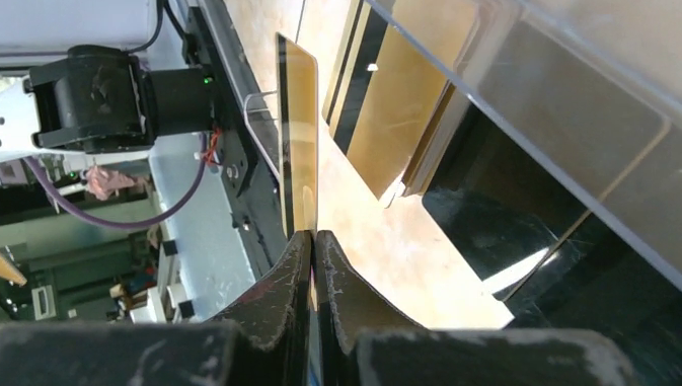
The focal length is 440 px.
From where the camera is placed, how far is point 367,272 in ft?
0.87

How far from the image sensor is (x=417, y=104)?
161 mm

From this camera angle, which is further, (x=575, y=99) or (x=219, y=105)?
(x=219, y=105)

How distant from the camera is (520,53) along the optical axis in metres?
0.15

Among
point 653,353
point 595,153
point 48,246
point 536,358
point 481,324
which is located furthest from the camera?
point 48,246

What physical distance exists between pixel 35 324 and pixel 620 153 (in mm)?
142

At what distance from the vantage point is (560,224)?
14.0 cm

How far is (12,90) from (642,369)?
449 millimetres

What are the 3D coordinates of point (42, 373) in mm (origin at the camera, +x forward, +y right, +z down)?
(31, -21, 13)

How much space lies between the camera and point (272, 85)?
33.1 cm

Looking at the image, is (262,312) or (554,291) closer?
(262,312)

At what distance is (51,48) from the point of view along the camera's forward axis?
65.5 centimetres

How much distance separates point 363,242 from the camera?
0.26 m

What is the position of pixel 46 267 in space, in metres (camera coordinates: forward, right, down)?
(5.254, -3.625, 0.921)

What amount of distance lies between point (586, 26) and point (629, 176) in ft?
0.15

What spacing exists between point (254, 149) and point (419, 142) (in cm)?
24.4

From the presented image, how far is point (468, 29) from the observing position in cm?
16.1

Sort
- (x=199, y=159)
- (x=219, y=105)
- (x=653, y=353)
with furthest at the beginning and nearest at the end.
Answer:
(x=199, y=159), (x=219, y=105), (x=653, y=353)

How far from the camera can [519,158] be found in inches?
5.89

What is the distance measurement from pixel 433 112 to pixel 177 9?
47.4 centimetres

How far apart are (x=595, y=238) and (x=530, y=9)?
76mm

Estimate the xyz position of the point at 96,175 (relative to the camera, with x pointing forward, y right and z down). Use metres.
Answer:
(3.021, -1.725, -0.122)

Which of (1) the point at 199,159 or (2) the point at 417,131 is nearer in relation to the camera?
(2) the point at 417,131
